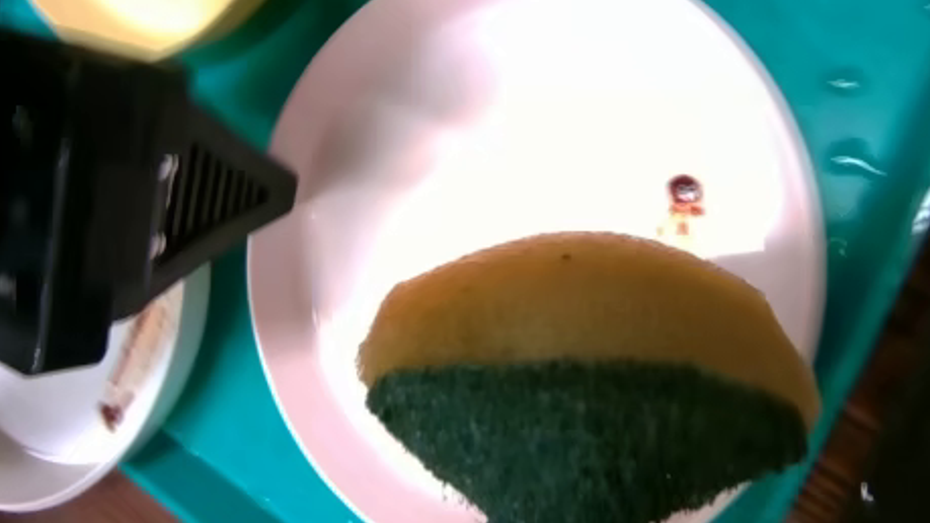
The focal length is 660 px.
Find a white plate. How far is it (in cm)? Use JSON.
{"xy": [533, 84], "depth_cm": 20.5}
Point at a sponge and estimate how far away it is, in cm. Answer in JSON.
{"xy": [586, 378], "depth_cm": 6.6}
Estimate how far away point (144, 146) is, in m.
0.13
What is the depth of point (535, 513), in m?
0.07
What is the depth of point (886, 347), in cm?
17.1
